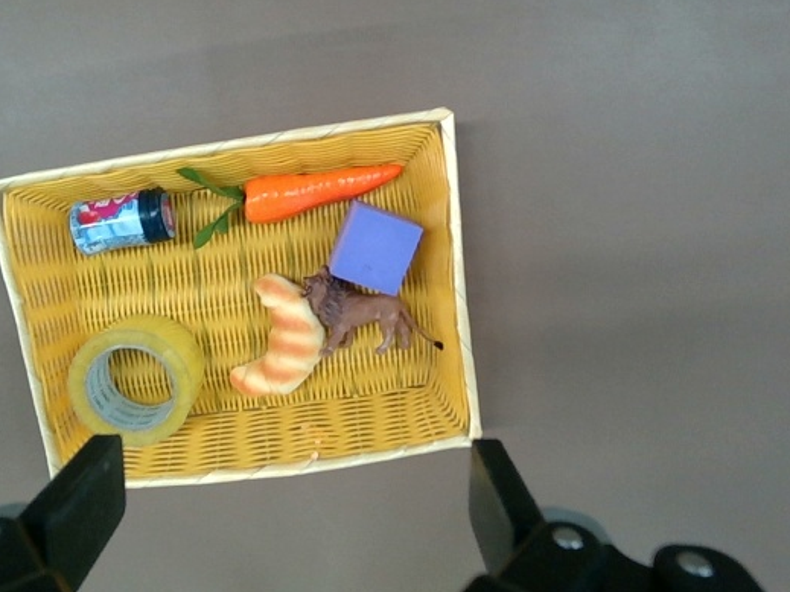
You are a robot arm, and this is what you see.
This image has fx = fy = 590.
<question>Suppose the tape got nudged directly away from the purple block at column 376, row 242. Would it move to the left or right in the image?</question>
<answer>left</answer>
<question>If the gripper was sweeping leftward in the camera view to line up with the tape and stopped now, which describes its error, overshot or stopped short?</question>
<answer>stopped short</answer>
